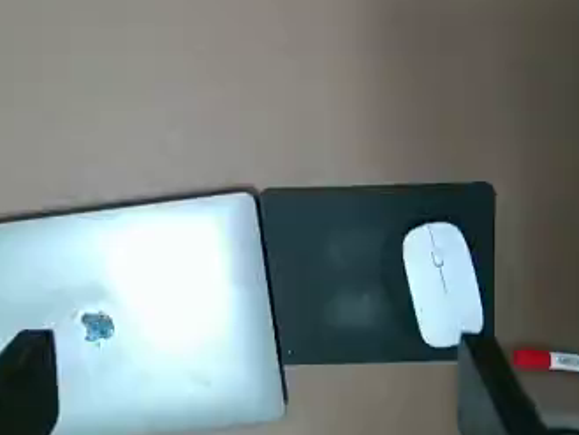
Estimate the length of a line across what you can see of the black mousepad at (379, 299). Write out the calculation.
Actual size ≈ 16.0 cm
Edge pixels: (376, 187), (382, 361)
Size in the image = √((382 − 376)² + (361 − 187)²) = 174 px
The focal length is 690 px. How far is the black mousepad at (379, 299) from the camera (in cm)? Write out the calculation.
Depth = focal length × actual size ÷ size in the image = 690 × 16.0 ÷ 174 = 63.4 cm
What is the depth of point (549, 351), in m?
0.616
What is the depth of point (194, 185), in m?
0.601
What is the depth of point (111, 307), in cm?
60.2
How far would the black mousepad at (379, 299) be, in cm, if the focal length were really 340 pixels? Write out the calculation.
Depth = focal length × actual size ÷ size in the image = 340 × 16.0 ÷ 174 = 31.3 cm
